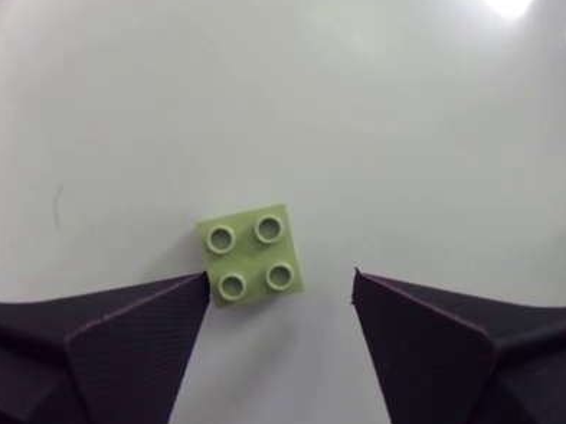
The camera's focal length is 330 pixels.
**What width must the gripper clear to close on the green brick? Round it.**
roughly 3 cm

**what is distance of the green brick to the camera
Round it.**
roughly 11 cm

